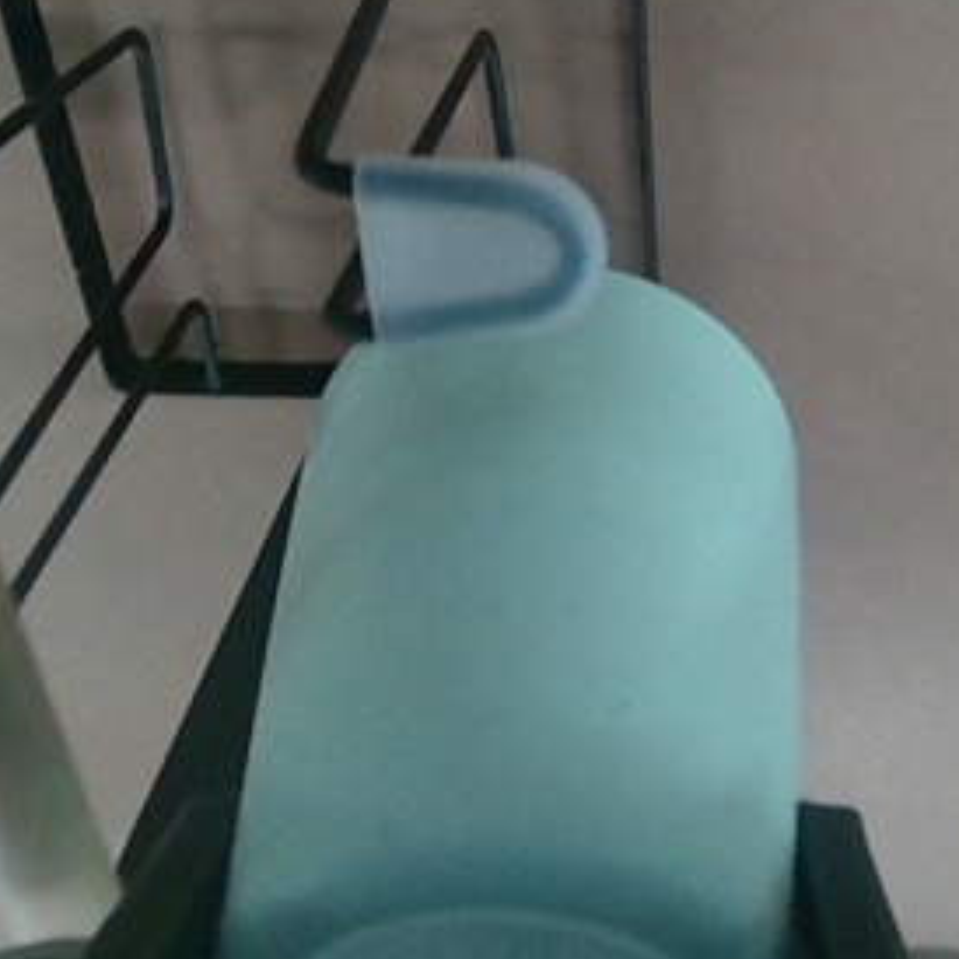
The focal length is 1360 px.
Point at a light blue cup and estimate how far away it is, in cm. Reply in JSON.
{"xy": [509, 911], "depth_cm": 11.7}
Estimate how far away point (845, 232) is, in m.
0.30
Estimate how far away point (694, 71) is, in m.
0.28
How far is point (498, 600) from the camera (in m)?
0.14
